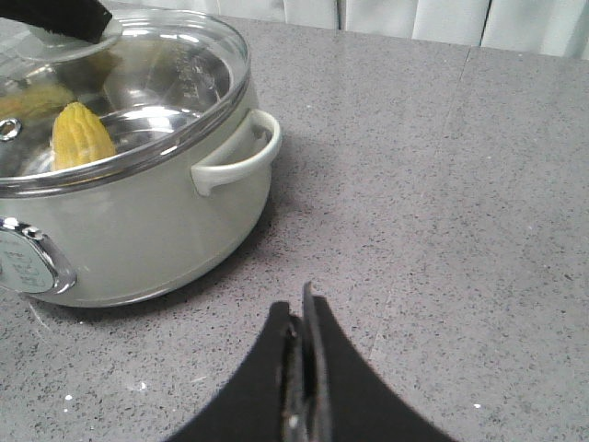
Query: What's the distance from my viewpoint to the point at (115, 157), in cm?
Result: 25.2 centimetres
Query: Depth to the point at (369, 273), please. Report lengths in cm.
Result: 36.5 centimetres
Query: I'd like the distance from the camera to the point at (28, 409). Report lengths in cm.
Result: 30.6 centimetres
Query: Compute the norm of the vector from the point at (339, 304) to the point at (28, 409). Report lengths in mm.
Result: 226 millimetres
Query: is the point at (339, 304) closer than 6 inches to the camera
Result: Nope
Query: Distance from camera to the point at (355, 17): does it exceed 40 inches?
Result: Nope
